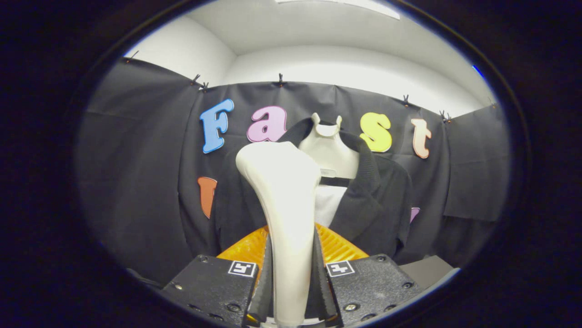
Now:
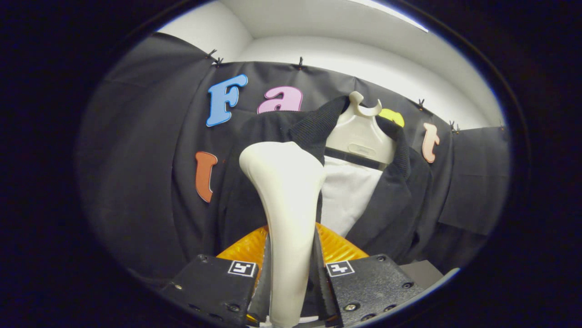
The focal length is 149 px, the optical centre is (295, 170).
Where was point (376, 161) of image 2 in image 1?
[341, 177]
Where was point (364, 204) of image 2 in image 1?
[331, 219]
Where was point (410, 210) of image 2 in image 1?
[381, 221]
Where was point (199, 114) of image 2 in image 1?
[195, 140]
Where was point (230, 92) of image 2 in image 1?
[220, 118]
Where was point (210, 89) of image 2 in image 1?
[201, 116]
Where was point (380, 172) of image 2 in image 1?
[344, 188]
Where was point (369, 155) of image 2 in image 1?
[330, 175]
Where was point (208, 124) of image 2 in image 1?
[205, 151]
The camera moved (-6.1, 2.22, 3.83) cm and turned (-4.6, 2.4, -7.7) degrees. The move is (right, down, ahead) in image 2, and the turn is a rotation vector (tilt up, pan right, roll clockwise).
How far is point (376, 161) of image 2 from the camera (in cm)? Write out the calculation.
Same point in image 1: (341, 177)
Lens distortion: too large to triangulate
Depth ≈ 20.3 cm
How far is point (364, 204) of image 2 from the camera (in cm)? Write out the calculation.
Same point in image 1: (331, 219)
Lens distortion: too large to triangulate
Depth ≈ 18.7 cm
